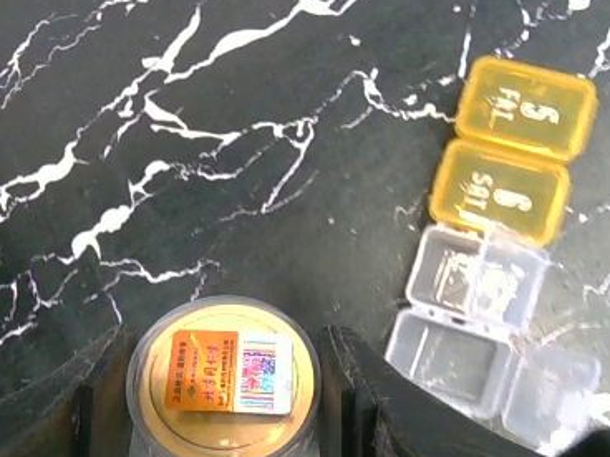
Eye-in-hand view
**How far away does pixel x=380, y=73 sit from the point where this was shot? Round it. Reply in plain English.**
Measured from the camera, pixel x=380, y=73 is 10 in away.

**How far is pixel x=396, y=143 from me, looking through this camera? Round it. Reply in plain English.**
In camera coordinates, pixel x=396, y=143 has a depth of 10 in.

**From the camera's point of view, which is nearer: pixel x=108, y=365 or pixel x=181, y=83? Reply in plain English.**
When pixel x=108, y=365 and pixel x=181, y=83 are compared by distance to the camera, the closer is pixel x=108, y=365.

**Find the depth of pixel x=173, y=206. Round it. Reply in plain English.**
Along the camera's viewing axis, pixel x=173, y=206 is 10 in out.

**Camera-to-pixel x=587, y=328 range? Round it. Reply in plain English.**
Along the camera's viewing axis, pixel x=587, y=328 is 9 in out.

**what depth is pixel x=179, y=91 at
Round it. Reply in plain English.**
The distance from the camera to pixel x=179, y=91 is 10 in.

